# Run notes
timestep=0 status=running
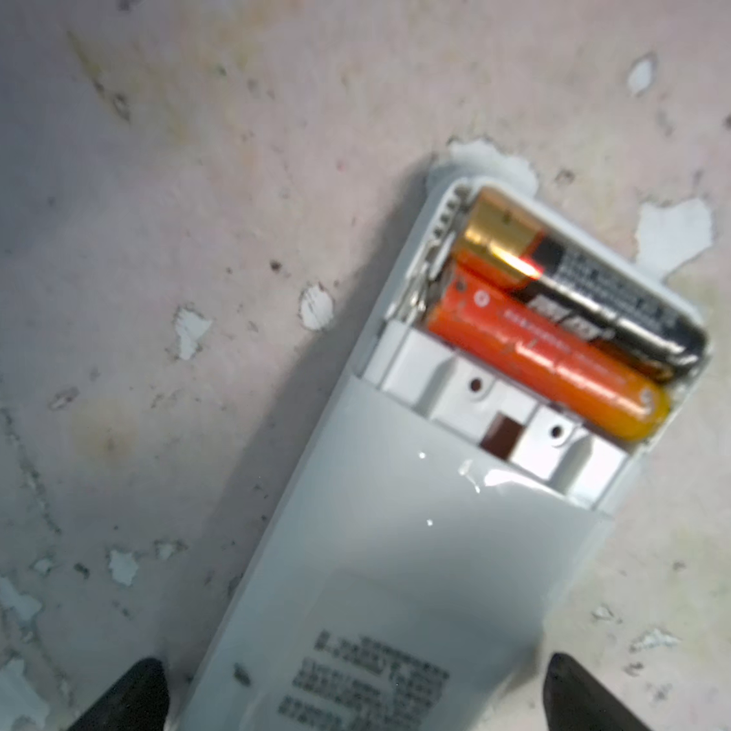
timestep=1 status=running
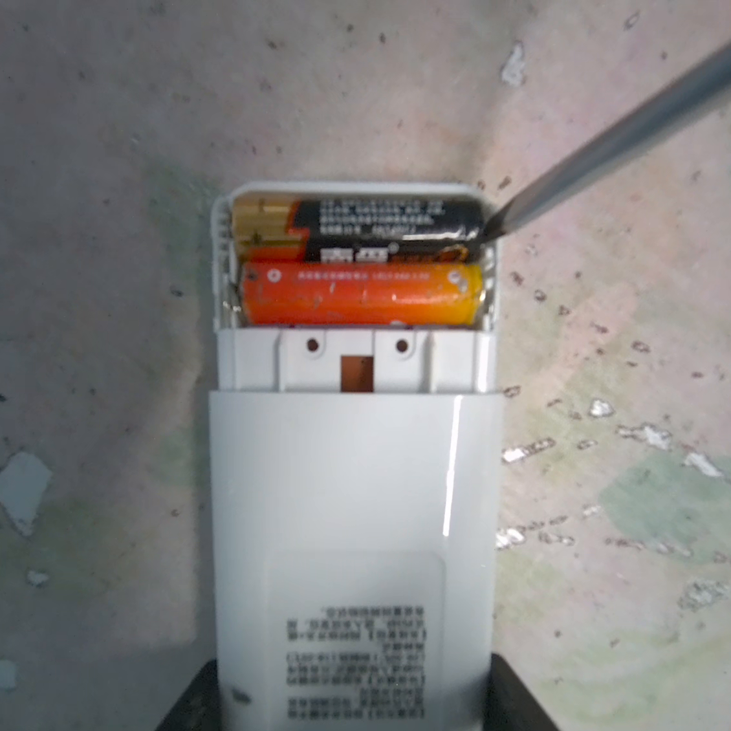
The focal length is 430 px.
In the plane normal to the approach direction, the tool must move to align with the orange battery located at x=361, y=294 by 0 cm to the right and 7 cm up.
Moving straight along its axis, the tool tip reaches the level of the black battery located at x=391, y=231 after 2 cm.
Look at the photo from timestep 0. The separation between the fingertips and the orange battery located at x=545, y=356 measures 7 cm.
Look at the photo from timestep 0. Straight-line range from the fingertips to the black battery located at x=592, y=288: 8 cm.
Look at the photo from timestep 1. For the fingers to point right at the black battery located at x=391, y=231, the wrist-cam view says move up.
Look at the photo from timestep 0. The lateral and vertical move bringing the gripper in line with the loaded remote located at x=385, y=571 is 1 cm to the right and 3 cm up.
